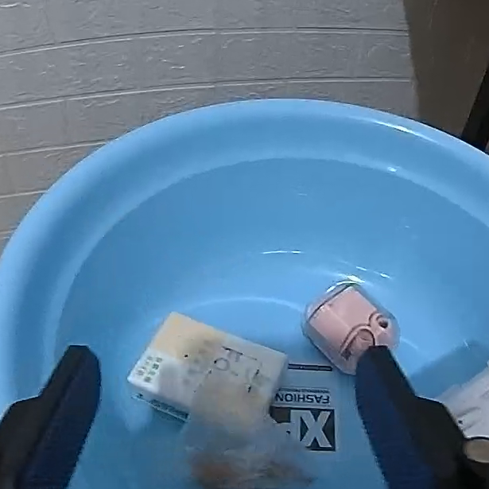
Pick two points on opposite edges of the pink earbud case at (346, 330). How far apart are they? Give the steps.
Physical span: about 3.7 cm
Endpoints: (322, 353), (376, 304)
Apparent span = sqrt((376 - 322)^2 + (353 - 304)^2) = 73 px
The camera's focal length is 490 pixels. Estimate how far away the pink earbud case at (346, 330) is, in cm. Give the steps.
Distance = focal length * physical span / apparent span = 490 * 3.7 / 73 = 24.8 cm
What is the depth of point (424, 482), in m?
0.07
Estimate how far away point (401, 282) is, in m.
0.26
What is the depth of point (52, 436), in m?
0.08
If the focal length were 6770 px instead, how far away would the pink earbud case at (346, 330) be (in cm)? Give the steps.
Distance = focal length * physical span / apparent span = 6770 * 3.7 / 73 = 343.1 cm
